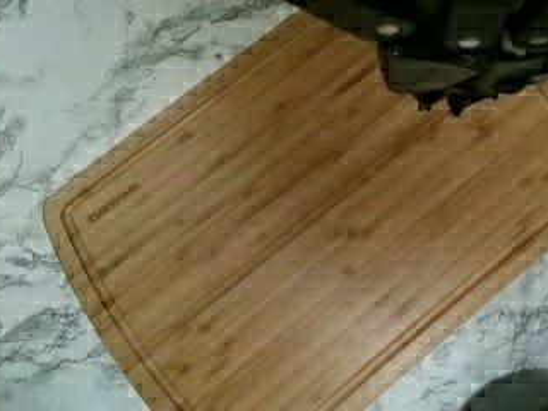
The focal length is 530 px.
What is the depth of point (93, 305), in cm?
42.8
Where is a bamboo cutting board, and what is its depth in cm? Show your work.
Pixel: (321, 232)
Opposite edges: (223, 69), (433, 349)
Apparent span = √((433 - 223)² + (349 - 69)²) = 350 px
True span ≈ 29.3 cm
Distance = focal length × true span / apparent span = 530 × 29.3 / 350 = 44.4 cm
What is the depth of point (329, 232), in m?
0.429
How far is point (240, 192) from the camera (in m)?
0.439
